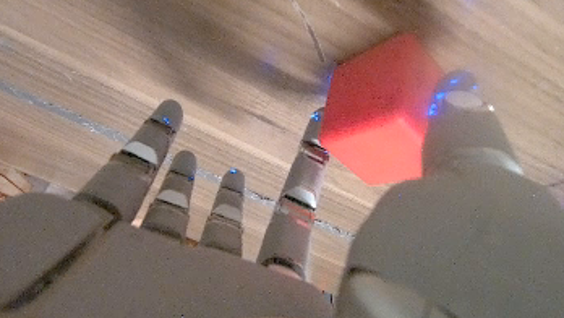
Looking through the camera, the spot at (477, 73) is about 15.9cm away.
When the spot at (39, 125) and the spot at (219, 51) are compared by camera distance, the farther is the spot at (39, 125).
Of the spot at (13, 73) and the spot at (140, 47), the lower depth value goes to the spot at (140, 47).
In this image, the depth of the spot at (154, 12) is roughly 17.5cm.
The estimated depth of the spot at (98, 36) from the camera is 20.1cm.
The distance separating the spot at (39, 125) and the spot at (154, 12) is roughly 23.1cm.
